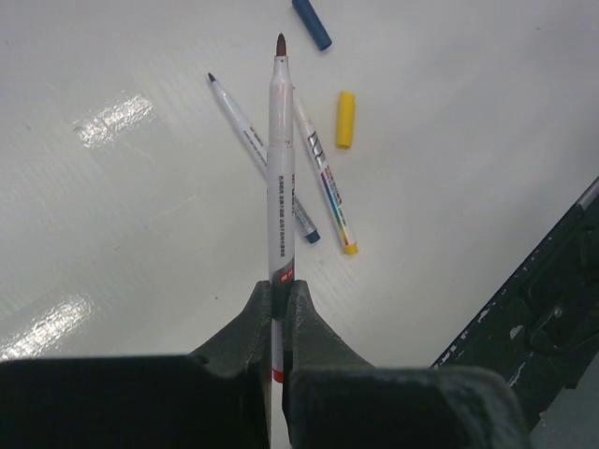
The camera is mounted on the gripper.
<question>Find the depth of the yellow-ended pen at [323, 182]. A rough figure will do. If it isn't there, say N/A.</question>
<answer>26 centimetres</answer>
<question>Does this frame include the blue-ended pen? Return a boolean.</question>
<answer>true</answer>
